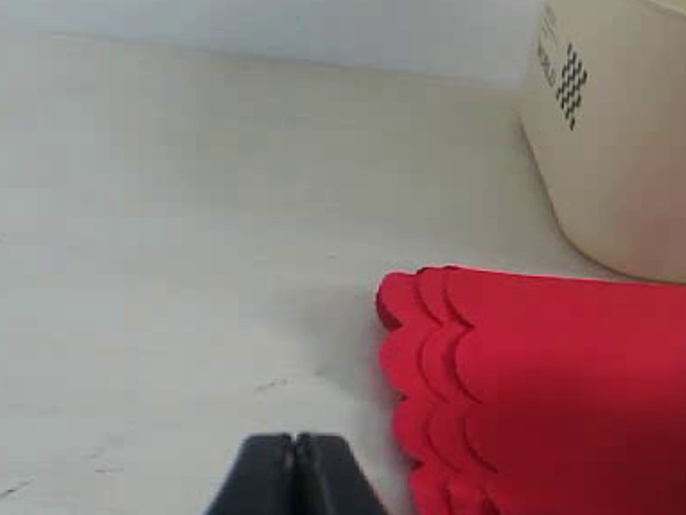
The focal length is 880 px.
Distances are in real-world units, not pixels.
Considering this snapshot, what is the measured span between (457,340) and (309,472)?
0.966ft

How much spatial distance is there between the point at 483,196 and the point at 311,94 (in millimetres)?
161

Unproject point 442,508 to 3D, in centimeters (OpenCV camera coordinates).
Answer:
(3.6, 9.1, 32.2)

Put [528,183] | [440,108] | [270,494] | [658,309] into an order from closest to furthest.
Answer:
[270,494] → [658,309] → [528,183] → [440,108]

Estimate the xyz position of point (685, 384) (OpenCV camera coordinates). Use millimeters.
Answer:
(145, 54, 386)

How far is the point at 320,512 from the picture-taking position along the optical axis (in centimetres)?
9.3

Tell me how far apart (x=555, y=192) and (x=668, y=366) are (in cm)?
14.7

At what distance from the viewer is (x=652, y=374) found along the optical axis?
390mm

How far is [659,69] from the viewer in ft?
1.358

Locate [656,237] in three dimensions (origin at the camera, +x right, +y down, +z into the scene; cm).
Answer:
(15.7, -1.0, 45.8)

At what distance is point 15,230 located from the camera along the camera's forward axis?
1.470 ft

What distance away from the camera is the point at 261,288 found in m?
0.433

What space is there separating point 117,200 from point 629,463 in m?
0.292

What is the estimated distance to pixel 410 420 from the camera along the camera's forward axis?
0.354m

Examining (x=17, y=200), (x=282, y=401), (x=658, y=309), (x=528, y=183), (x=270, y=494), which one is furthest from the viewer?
(x=528, y=183)

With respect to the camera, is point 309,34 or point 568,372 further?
point 309,34

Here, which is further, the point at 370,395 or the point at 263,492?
the point at 370,395

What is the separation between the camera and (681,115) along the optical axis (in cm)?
41.6

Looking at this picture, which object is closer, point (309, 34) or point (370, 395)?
point (370, 395)

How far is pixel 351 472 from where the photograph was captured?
0.336 ft

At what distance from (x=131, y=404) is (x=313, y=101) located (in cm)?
31.3

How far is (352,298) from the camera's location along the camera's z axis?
43.5 cm

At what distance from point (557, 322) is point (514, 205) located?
137mm
